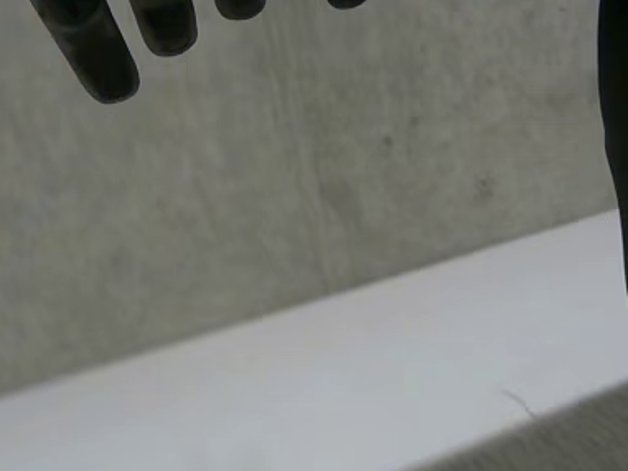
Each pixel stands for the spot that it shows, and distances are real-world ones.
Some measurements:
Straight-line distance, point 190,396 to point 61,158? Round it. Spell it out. twenty-five centimetres
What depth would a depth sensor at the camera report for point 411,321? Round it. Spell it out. sixty centimetres
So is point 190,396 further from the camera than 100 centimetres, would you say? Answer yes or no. no
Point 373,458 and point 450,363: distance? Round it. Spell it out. thirteen centimetres
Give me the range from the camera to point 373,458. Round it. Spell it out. forty-one centimetres
